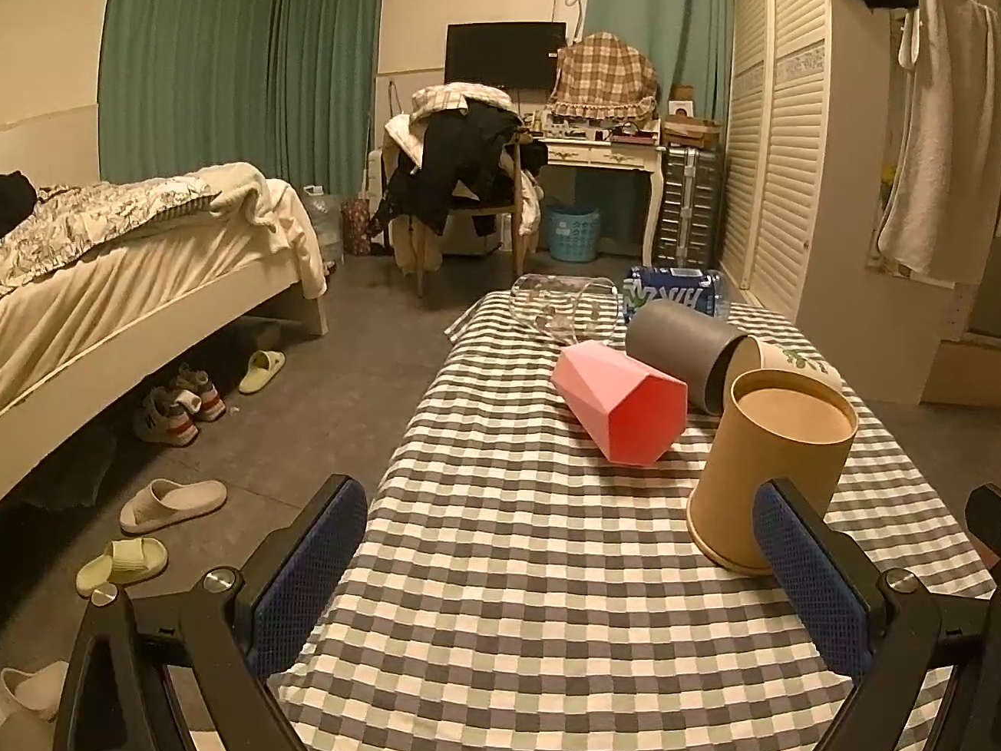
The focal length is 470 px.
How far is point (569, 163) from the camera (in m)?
2.305
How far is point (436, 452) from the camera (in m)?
0.311
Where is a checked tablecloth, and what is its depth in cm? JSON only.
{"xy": [576, 589], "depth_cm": 21.7}
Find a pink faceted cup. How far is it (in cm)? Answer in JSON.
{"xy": [622, 408], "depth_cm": 28.4}
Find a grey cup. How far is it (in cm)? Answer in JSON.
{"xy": [684, 347], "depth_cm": 36.1}
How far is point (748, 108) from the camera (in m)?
2.035
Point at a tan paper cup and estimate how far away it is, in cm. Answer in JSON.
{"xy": [772, 466], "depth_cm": 20.2}
